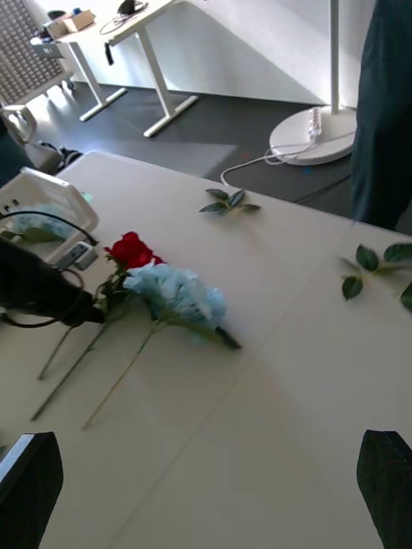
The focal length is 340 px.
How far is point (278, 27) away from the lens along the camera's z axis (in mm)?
2001

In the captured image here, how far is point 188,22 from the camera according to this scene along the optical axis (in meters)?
2.396

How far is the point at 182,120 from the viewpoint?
271.3cm

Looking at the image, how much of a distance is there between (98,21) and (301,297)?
3.068 meters

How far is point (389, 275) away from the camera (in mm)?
507

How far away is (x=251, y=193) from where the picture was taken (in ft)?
2.384

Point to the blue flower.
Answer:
(180, 297)

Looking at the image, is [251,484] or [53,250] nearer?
[251,484]

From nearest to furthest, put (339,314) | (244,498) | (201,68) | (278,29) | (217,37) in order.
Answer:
1. (244,498)
2. (339,314)
3. (278,29)
4. (217,37)
5. (201,68)

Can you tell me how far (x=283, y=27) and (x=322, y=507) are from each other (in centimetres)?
238.9

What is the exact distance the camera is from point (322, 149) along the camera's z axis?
1.878 metres

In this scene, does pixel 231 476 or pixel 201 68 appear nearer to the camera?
pixel 231 476

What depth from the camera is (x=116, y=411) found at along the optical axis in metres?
0.504

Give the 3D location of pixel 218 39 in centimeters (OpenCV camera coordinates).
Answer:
(11.7, -165.7, 234.2)

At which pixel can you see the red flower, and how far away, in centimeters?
(133, 250), 62.8 centimeters

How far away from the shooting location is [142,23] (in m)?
2.220

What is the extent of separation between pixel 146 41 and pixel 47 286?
2546 millimetres

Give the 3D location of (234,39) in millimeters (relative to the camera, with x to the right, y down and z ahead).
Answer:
(222, -1597, 2250)

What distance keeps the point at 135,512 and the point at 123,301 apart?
339 millimetres
